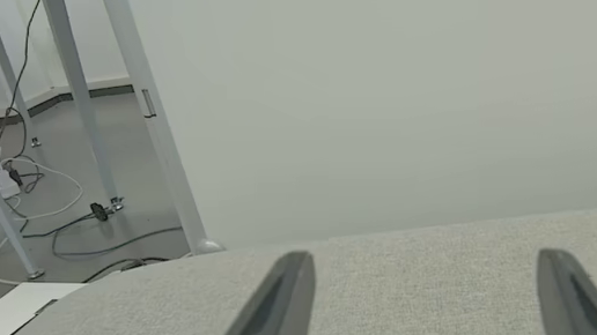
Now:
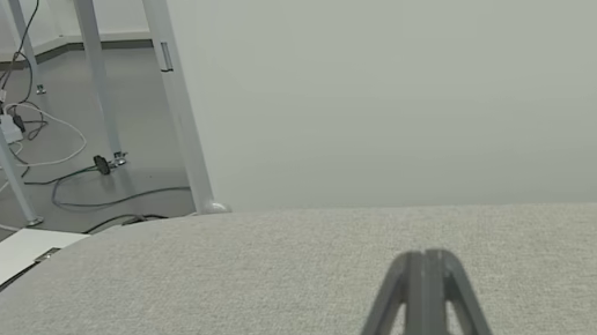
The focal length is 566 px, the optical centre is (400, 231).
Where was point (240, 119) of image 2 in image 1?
[225, 157]
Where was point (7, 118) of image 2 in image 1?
[4, 173]
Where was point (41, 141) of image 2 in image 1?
[38, 193]
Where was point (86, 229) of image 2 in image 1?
[85, 277]
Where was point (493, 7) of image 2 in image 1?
[462, 28]
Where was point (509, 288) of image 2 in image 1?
[492, 305]
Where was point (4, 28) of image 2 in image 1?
out of view
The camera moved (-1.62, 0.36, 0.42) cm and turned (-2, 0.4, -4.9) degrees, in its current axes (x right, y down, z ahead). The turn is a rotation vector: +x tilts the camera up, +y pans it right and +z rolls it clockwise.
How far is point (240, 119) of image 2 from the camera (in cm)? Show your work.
Same point in image 1: (225, 157)
Lens distortion: small
Corrected for the turn = (225, 157) rotated by (2, -0.4, 4.9) degrees = (228, 122)
Shift in x = 228 - 240 = -12 px
Pixels from centre = 228 - 400 = -172 px
Depth = (focal length · move right - pixels from centre · move ahead) / shift = (566 · (-1.62) - (-172) · 0.42) / (-12) = (-916.92 - (-72.24)) / (-12) = -844.68 / (-12) = 70.4 cm
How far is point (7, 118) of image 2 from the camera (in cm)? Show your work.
Same point in image 1: (4, 173)
Lens distortion: too large to triangulate
Depth ≈ 186.5 cm
